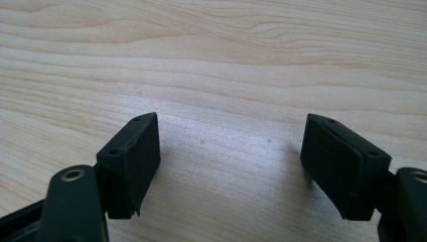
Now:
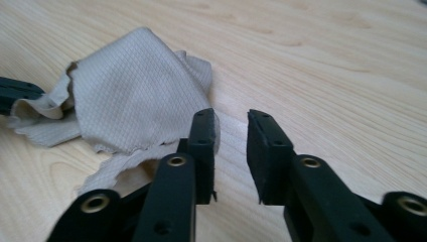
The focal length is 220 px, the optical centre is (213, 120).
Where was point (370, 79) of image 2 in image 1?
out of view
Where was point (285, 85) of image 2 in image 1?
out of view
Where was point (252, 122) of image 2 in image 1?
on the gripper
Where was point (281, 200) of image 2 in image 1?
on the gripper
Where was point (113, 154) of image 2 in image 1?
out of view
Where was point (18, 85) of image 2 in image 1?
moved
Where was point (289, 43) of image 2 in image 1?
out of view
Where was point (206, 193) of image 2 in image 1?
on the gripper
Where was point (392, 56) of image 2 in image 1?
out of view
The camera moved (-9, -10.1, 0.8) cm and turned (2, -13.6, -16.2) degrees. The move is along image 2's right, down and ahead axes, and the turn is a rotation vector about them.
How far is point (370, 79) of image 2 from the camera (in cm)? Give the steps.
In image 1: out of view, so can't triangulate
Estimated depth: about 18.9 cm
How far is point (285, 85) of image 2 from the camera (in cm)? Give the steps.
In image 1: out of view, so can't triangulate
Estimated depth: about 19.2 cm
